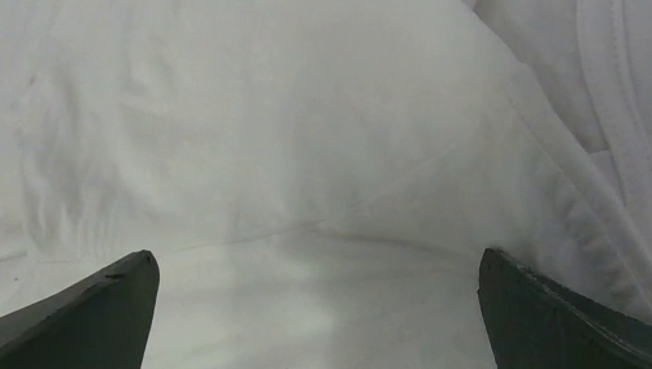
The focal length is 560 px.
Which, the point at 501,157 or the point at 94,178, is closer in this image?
the point at 501,157

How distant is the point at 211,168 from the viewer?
0.203 meters

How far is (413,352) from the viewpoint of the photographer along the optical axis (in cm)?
15.7

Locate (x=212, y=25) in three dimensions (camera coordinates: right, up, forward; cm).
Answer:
(-4.2, 5.9, 21.0)

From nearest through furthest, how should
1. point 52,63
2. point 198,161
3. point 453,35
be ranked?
1. point 453,35
2. point 198,161
3. point 52,63

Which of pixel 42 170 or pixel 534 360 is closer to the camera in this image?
pixel 534 360

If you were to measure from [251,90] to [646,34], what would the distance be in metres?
0.119

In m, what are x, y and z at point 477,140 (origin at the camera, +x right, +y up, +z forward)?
(0.041, 0.012, 0.153)

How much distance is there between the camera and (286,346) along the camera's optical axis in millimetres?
181

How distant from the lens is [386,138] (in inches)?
6.61

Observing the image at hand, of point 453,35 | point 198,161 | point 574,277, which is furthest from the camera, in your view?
point 198,161

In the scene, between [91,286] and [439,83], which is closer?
[91,286]

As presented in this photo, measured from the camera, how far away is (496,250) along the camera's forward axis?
0.467 ft

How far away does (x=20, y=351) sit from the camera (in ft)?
0.270

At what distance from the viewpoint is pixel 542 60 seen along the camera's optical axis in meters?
0.146

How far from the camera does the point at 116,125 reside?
0.234 meters

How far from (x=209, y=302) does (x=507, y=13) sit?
5.33 inches

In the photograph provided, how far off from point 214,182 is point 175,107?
0.036m

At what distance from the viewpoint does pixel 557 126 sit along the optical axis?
0.143 m

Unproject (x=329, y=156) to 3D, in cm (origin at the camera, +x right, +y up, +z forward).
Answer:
(0.1, 0.9, 17.8)

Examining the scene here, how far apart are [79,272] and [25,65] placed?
0.374ft

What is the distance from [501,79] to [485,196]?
3.2 cm
